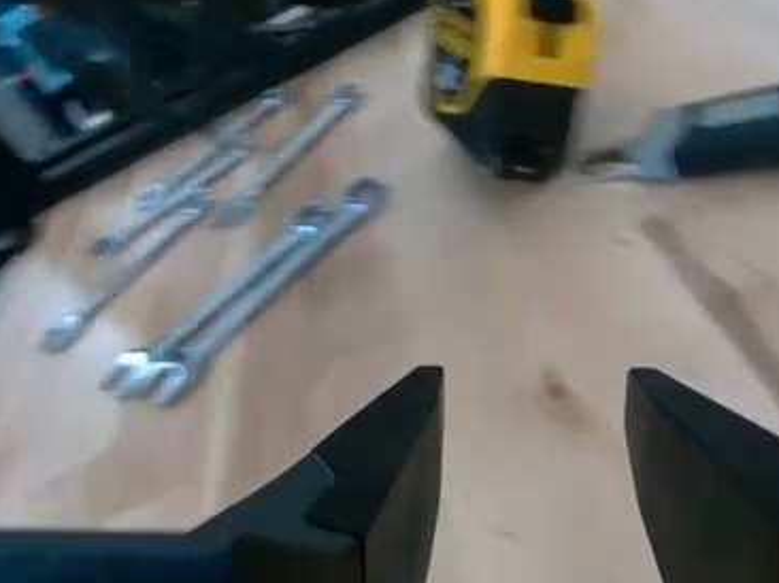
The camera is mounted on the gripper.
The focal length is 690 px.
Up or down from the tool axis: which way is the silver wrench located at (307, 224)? Down.
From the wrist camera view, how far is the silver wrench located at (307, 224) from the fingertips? About 245 mm.
